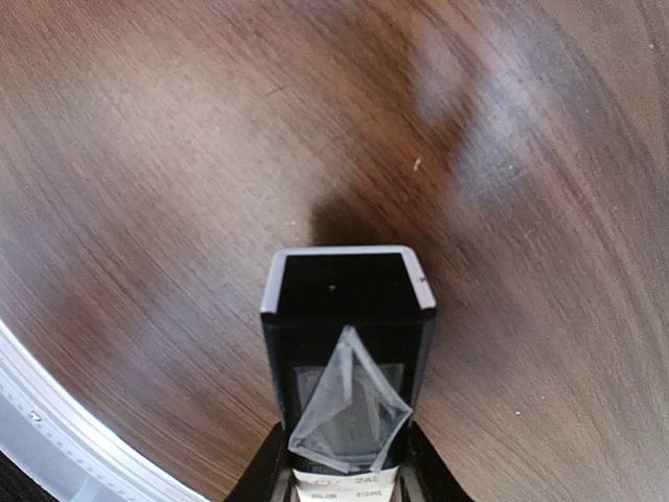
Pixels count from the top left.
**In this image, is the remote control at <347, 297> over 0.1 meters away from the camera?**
no

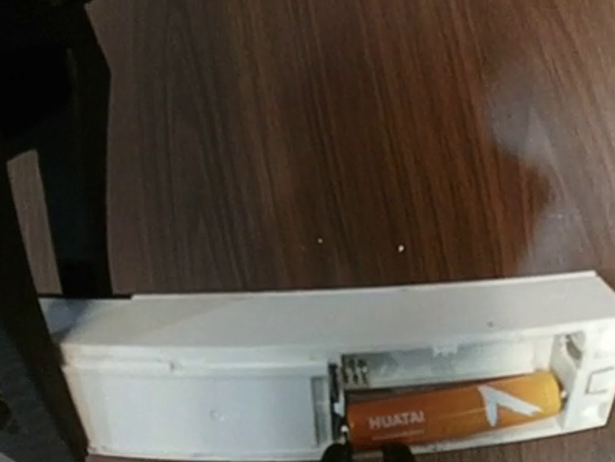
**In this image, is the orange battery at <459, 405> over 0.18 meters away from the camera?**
no

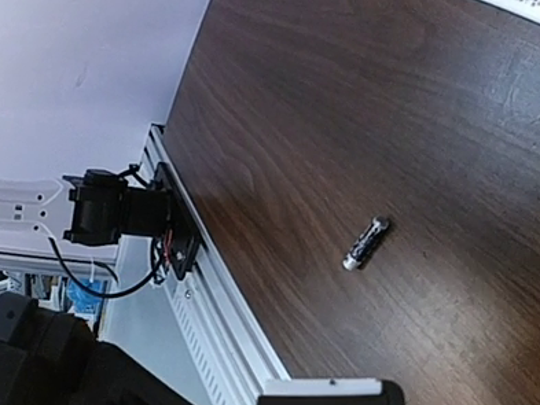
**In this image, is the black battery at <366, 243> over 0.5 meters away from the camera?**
no

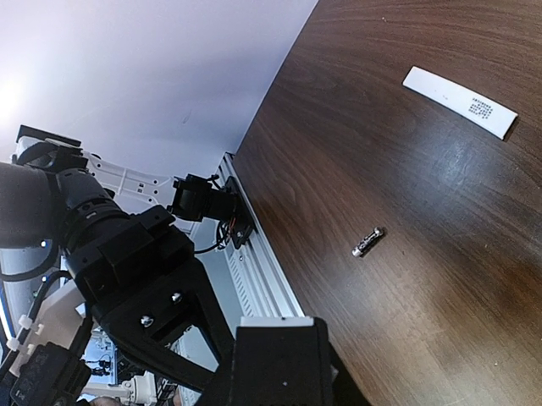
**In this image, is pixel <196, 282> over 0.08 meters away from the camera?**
yes

